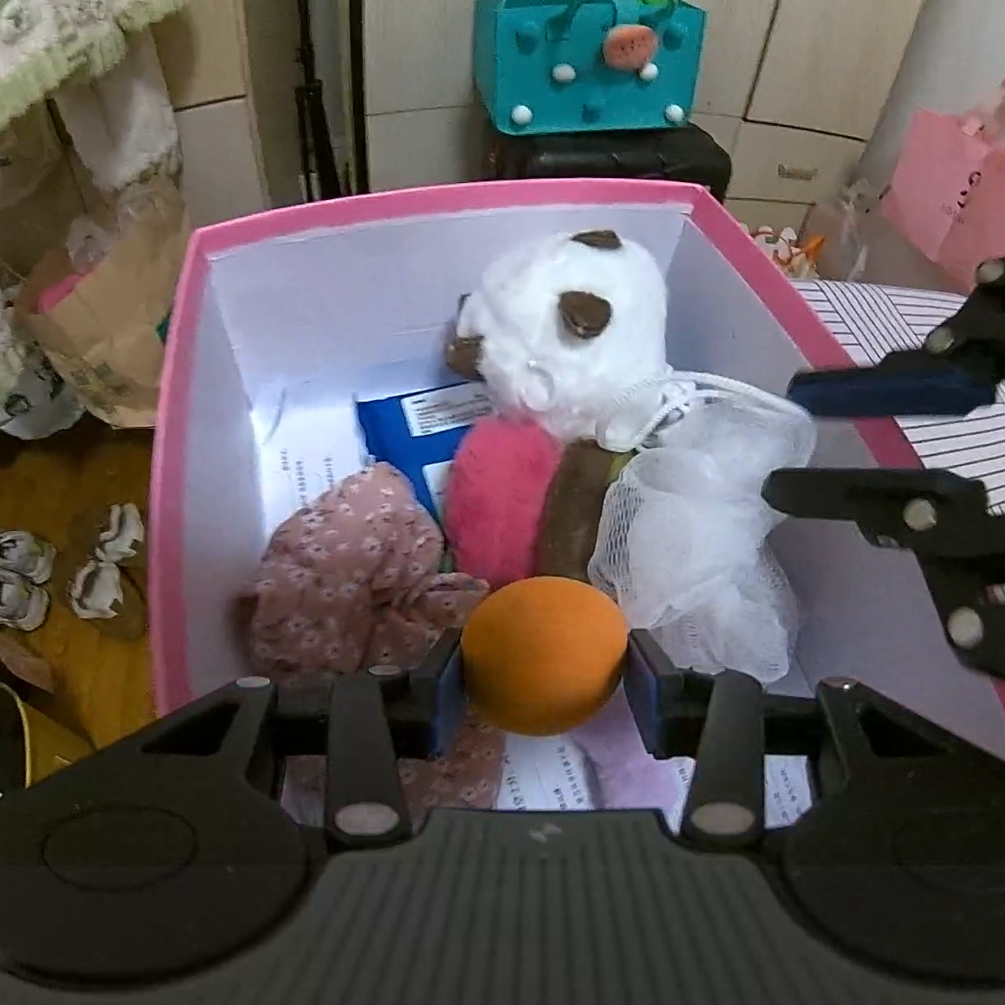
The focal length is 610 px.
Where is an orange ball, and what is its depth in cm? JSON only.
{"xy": [545, 644], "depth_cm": 13.1}
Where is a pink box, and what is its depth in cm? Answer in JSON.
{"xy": [301, 310], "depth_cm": 22.1}
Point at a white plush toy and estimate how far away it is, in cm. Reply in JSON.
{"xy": [563, 324], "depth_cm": 17.9}
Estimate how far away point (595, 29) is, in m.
0.589
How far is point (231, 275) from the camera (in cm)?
19.4
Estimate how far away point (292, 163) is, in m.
0.987
